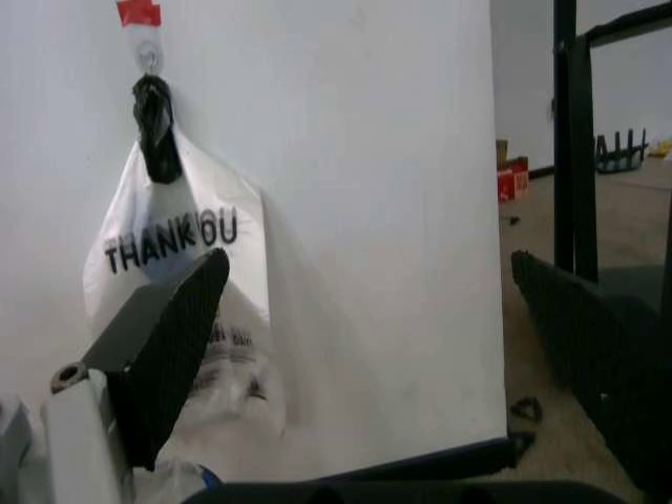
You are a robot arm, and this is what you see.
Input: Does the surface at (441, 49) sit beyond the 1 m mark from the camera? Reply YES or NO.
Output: NO
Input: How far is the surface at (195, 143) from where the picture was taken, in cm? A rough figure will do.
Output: 52 cm
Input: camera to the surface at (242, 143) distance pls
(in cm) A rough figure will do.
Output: 53 cm
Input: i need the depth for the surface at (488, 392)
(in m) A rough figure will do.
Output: 0.61 m
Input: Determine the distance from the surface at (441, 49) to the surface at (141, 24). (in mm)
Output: 442 mm
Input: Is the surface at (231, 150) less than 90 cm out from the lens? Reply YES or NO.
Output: YES
